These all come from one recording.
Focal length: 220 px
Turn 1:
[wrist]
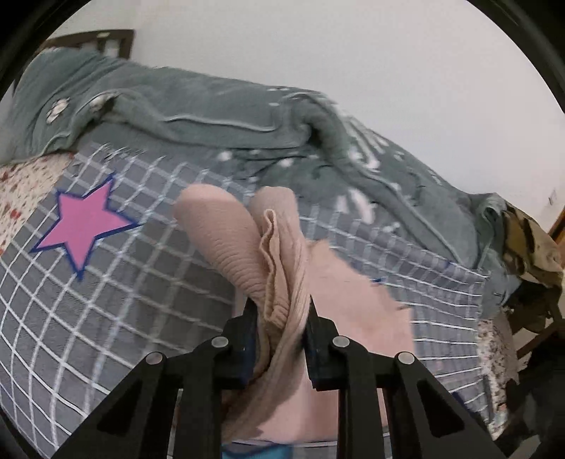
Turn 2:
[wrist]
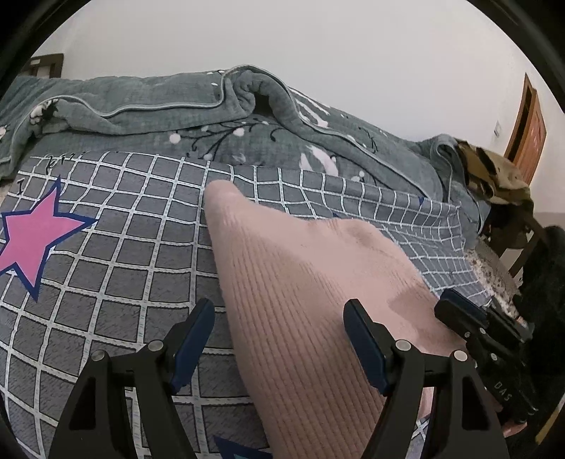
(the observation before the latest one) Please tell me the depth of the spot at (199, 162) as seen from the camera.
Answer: 34.3 cm from the camera.
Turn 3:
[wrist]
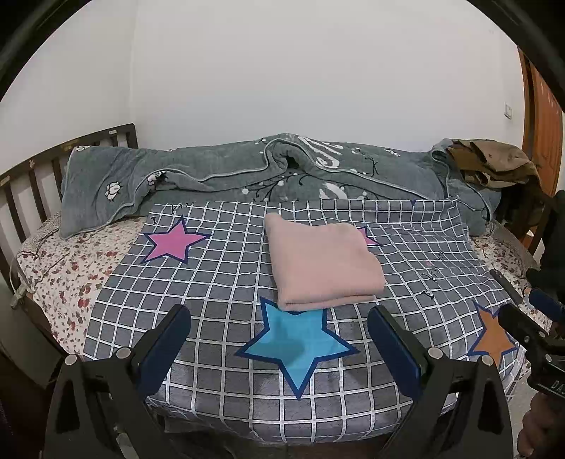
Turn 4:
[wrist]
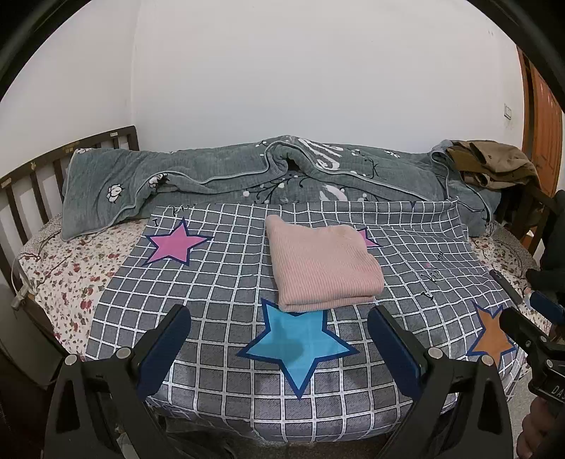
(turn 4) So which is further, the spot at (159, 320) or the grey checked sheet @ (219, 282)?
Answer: The grey checked sheet @ (219, 282) is further.
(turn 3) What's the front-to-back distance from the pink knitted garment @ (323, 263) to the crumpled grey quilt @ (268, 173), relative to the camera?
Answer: The gap is 28.1 cm.
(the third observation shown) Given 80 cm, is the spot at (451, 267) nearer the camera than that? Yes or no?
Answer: yes
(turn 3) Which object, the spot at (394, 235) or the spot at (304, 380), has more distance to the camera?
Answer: The farther one is the spot at (394, 235).
